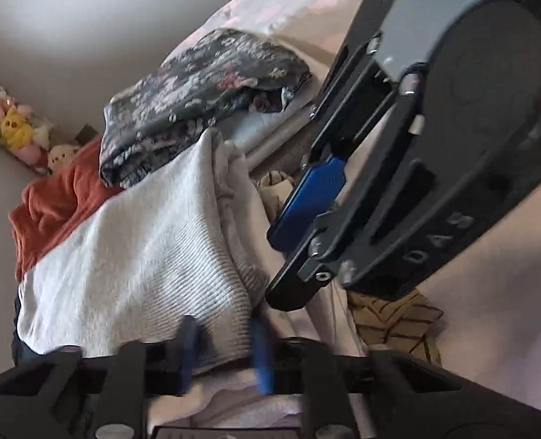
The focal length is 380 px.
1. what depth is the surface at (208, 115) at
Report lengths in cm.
Close to 33.5 cm.
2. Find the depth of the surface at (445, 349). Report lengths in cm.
About 22.4 cm.
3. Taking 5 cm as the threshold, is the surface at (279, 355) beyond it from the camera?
yes
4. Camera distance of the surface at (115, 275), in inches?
Somewhere near 8.5 in.
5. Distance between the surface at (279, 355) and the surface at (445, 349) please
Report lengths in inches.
6.9 in or so.
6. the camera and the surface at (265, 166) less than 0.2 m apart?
no
